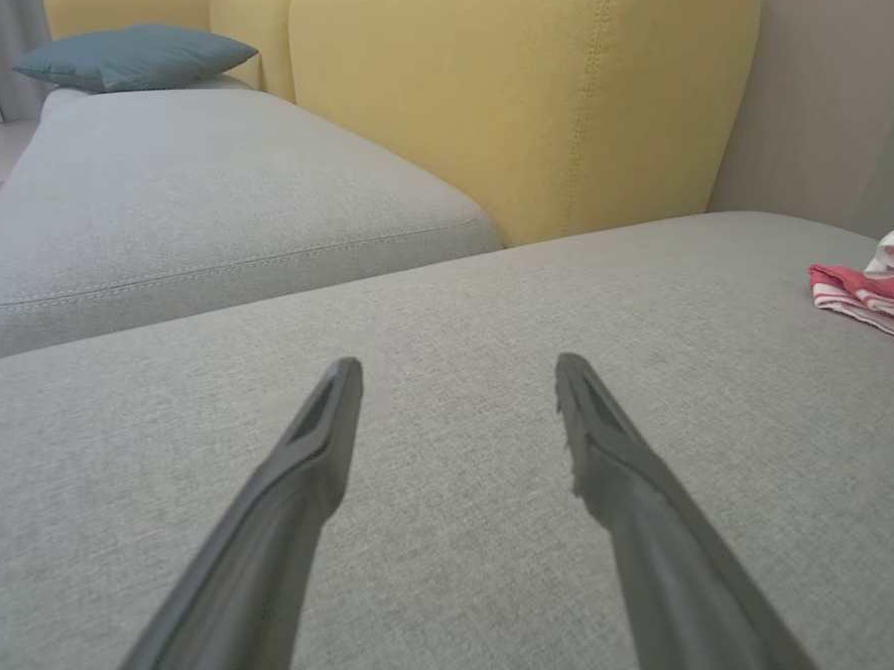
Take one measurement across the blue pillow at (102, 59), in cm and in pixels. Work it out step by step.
True size ≈ 66.3 cm
Opposite edges: (15, 65), (255, 49)
Size in pixels = √((255 − 15)² + (65 − 49)²) = 241 px
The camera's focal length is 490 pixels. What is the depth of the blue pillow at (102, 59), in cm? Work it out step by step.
Distance = focal length × true size ÷ size in pixels = 490 × 66.3 ÷ 241 = 134.8 cm
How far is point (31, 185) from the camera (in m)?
0.558
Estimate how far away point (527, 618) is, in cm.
14.5
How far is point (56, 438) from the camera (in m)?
0.201
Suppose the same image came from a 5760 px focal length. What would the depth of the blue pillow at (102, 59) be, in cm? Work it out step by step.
Distance = focal length × true size ÷ size in pixels = 5760 × 66.3 ÷ 241 = 1584.6 cm
